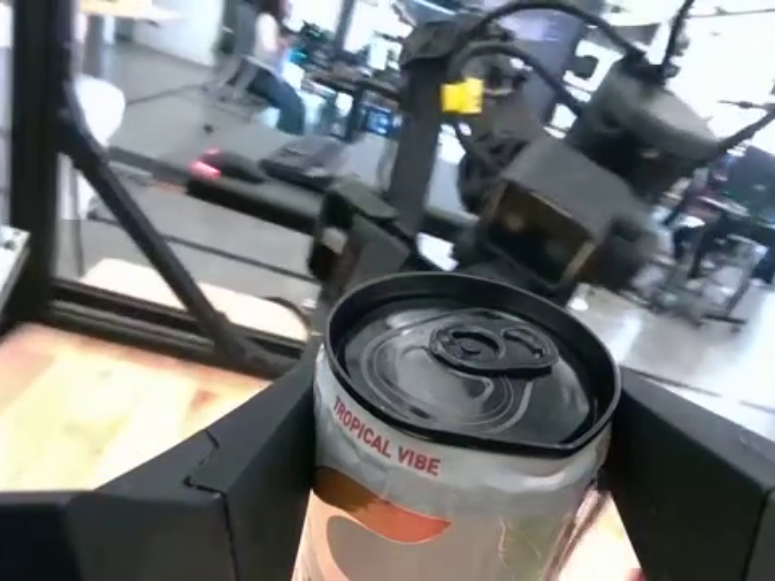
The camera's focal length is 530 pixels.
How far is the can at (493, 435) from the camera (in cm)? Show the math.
Real span: about 4.7 cm
Endpoints: (317, 421), (606, 445)
Apparent span = sqrt((606 - 317)^2 + (445 - 421)^2) = 290 px
Depth = focal length * real span / apparent span = 530 * 4.7 / 290 = 8.6 cm
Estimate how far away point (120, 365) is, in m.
0.55
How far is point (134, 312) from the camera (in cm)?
61.1
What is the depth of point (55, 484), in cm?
41.0
